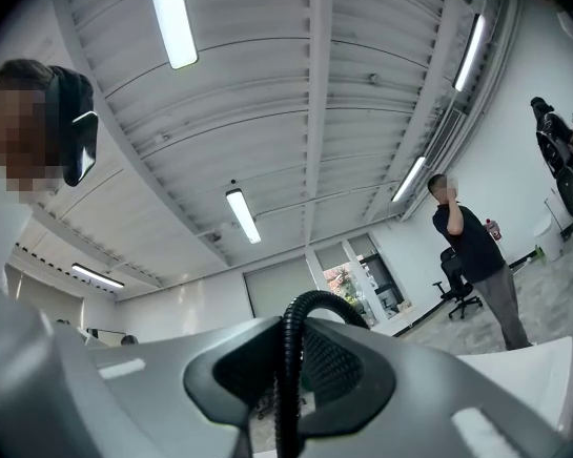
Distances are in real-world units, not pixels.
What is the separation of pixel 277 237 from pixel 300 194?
4.028 ft

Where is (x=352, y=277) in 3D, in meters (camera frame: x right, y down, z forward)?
(1.578, 1.157, 3.459)

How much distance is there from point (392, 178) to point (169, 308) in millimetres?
5766

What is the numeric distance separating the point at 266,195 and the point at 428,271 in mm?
4275

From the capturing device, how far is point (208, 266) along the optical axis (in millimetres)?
3471

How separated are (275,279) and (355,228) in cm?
249.9

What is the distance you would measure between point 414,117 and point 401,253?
122.96 inches

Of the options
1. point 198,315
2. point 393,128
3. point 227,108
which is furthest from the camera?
point 198,315

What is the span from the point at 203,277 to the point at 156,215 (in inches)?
85.05

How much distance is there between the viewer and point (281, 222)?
3.052 m

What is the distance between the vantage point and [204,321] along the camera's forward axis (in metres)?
2.984

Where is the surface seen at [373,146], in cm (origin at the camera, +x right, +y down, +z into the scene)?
(134.5, -131.7, 214.2)

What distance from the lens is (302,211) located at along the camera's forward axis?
2.993m

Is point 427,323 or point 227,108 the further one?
point 427,323

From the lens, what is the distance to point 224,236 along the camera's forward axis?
2.837 metres

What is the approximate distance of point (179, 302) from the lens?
10.572ft

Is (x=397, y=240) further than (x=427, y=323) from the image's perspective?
Yes

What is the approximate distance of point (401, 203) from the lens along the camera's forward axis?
3752 millimetres

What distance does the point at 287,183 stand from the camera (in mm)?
2315

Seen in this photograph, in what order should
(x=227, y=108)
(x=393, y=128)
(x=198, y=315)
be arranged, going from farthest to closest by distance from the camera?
(x=198, y=315) → (x=393, y=128) → (x=227, y=108)

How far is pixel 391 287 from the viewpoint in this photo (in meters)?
3.325

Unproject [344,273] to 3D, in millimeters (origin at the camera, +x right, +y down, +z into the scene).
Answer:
(1386, 1065, 3537)

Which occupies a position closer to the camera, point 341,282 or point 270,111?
point 270,111
